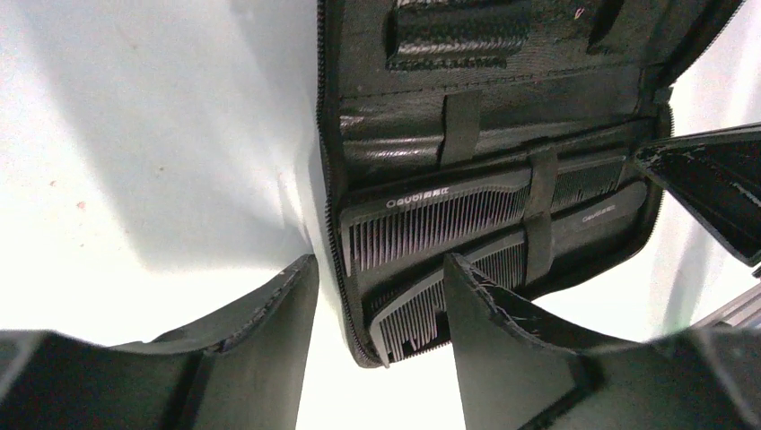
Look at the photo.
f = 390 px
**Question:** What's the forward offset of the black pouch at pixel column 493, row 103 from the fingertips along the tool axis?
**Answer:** 5.5 cm

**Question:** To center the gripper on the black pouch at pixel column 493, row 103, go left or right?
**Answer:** right

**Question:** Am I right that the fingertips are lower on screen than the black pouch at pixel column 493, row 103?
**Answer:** yes

